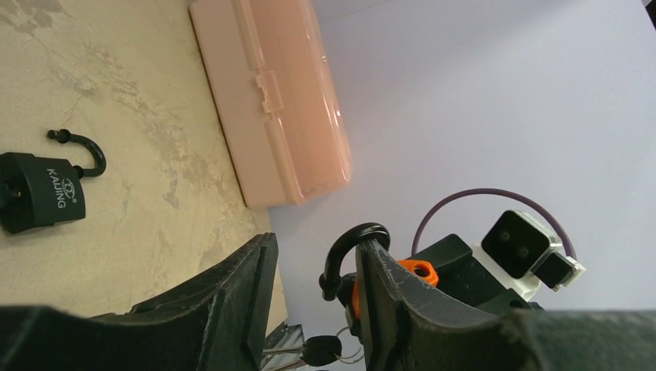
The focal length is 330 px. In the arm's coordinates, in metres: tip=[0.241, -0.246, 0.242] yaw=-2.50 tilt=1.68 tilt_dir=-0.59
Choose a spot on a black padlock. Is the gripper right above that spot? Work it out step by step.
Black padlock: at (39, 197)
Spot straight below the gripper: left of the image
Offset right in the image ≈ -0.038 m, ignoring height (the point only appears right of the landing spot because of the viewpoint)
Offset up in the image ≈ 0.087 m
Image right, in the arm's axes = (cos(yaw), sin(yaw)) = (cos(-2.50), sin(-2.50)) = (-0.801, -0.598)
Image up, in the arm's axes = (-sin(yaw), cos(yaw)) = (0.598, -0.801)
Move = offset right × image right + offset up × image up = -0.038 × (-0.801, -0.598) + 0.087 × (0.598, -0.801) = (0.082, -0.047) m
Target = tip + move = (0.241, -0.246) + (0.082, -0.047) = (0.323, -0.293) m
Distance to move = √(0.082² + (-0.047)²) = 0.095 m
Lined up (within 0.02 m)? 0.095 ≥ 0.02, so no
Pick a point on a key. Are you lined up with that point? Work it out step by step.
Key: at (316, 353)
Spot straight below the gripper: left of the image
Offset right in the image ≈ 0.091 m
Offset up in the image ≈ 0.015 m
Image right, in the arm's axes = (cos(yaw), sin(yaw)) = (cos(-2.50), sin(-2.50)) = (-0.801, -0.598)
Image up, in the arm's axes = (-sin(yaw), cos(yaw)) = (0.598, -0.801)
Move = offset right × image right + offset up × image up = 0.091 × (-0.801, -0.598) + 0.015 × (0.598, -0.801) = (-0.064, -0.066) m
Target = tip + move = (0.241, -0.246) + (-0.064, -0.066) = (0.177, -0.312) m
Distance to move = √((-0.064)² + (-0.066)²) = 0.092 m
Lined up (within 0.02 m)? 0.092 ≥ 0.02, so no
